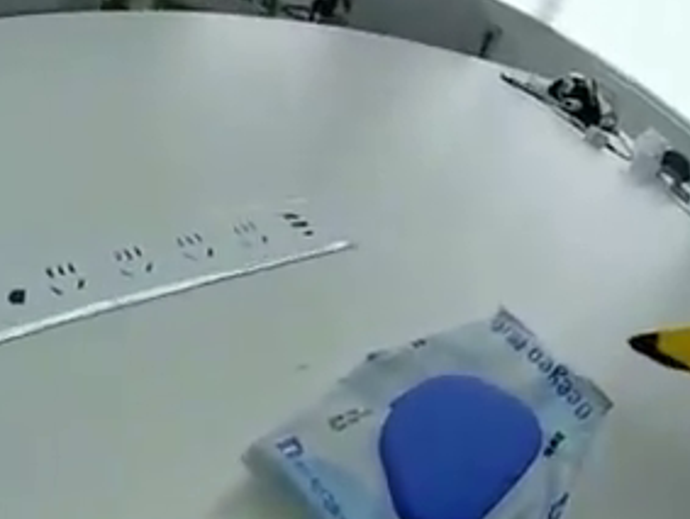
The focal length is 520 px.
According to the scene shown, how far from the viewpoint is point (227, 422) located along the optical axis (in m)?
0.222

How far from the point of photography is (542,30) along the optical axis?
213.4 centimetres

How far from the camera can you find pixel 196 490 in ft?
0.622

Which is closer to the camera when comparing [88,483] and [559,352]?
[88,483]

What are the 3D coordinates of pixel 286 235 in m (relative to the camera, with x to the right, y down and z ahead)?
(-0.040, -0.017, 0.352)

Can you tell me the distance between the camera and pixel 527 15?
2163mm

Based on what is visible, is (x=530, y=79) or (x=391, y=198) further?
(x=530, y=79)

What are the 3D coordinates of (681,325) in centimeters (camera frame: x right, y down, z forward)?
(40.6, 6.2, 51.9)

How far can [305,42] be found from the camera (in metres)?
0.811

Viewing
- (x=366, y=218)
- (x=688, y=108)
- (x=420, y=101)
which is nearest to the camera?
(x=366, y=218)

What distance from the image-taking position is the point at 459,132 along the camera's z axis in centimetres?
68.9

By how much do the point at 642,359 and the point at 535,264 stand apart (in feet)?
0.449

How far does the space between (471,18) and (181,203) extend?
8.139 ft

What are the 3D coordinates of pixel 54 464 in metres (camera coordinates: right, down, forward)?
(-0.118, 0.081, 0.173)

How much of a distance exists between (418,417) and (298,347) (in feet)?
0.246

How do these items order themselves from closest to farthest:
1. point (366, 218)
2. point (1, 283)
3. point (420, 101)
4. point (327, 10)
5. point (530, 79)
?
point (1, 283) < point (366, 218) < point (420, 101) < point (530, 79) < point (327, 10)

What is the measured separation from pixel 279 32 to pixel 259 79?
282mm

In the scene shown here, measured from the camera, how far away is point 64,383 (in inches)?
8.03

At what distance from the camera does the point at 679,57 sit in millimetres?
1744

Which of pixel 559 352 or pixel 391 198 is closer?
pixel 559 352

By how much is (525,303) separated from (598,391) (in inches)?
4.53

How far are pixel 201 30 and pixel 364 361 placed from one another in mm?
634

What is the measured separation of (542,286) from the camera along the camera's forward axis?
43.5 centimetres
